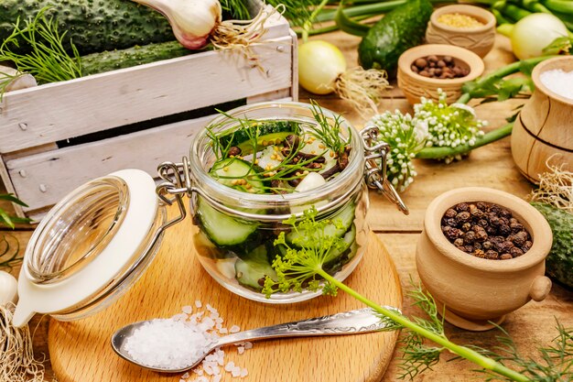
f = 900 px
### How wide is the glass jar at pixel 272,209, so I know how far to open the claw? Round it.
It's about 10 centimetres across.

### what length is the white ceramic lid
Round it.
Estimated 10 centimetres.

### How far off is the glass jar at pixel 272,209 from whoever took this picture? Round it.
The glass jar at pixel 272,209 sits about 45 centimetres away.

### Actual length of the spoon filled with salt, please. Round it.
It comes to about 15 centimetres.

